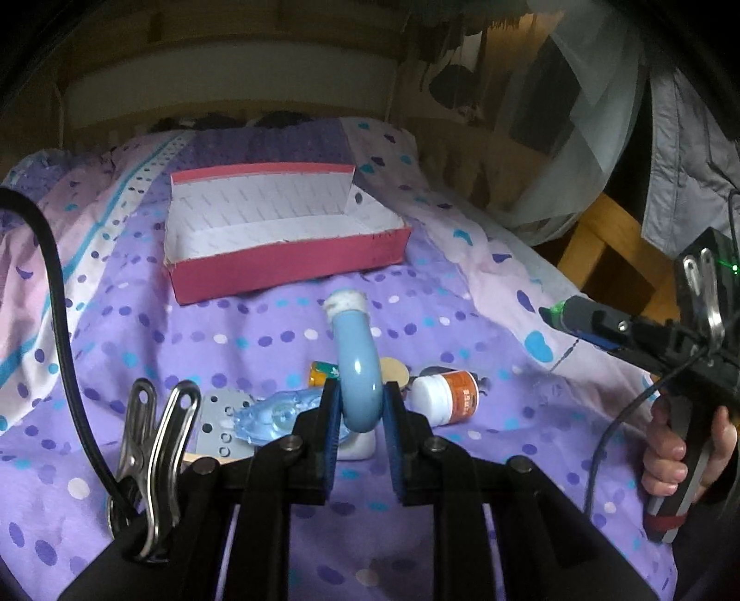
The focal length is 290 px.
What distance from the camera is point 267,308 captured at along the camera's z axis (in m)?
0.263

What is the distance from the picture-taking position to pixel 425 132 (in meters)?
0.916

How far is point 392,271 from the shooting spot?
337 mm

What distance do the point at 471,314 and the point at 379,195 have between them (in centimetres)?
35.2

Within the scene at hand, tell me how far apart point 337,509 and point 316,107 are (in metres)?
1.456

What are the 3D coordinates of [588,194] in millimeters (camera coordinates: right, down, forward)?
(424, -226, 358)

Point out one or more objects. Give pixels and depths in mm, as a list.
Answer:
- bed (278, 324): 248 mm
- orange-labelled bottle (447, 398): 185 mm
- open red box (287, 264): 258 mm
- blue tape dispenser (278, 414): 155 mm
- blue curved tube (357, 365): 115 mm
- grey perforated plate (218, 416): 163 mm

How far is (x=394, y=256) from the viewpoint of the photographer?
0.341 meters

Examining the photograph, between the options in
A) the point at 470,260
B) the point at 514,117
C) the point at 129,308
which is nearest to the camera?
the point at 129,308

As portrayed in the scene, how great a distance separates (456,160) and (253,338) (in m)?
0.874

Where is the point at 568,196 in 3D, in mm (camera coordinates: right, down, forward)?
(407, -232, 402)

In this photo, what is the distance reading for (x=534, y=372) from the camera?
225 mm

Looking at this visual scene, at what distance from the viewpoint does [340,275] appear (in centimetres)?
31.1

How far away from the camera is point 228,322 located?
0.784 feet

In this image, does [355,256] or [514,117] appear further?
[514,117]

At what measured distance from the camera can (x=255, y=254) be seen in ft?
0.778

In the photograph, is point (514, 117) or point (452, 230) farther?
point (514, 117)

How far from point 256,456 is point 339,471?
0.110 meters
